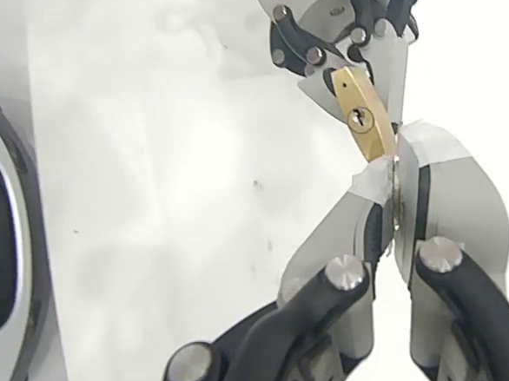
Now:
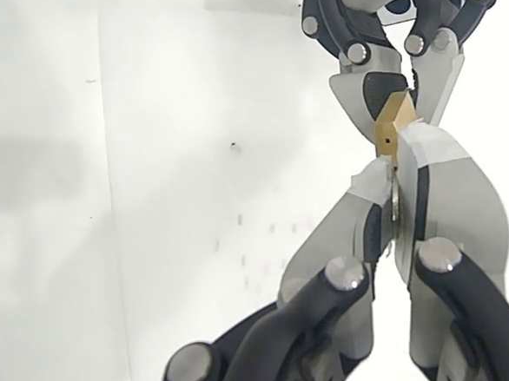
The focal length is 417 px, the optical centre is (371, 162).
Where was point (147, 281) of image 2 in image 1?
[202, 306]
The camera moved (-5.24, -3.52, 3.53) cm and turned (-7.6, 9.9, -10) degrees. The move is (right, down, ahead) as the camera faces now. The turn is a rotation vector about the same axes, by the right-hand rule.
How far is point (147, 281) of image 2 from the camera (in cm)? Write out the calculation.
Match in image 1: (202, 306)
Lens distortion: too large to triangulate
Depth by eye ≈ 26.1 cm
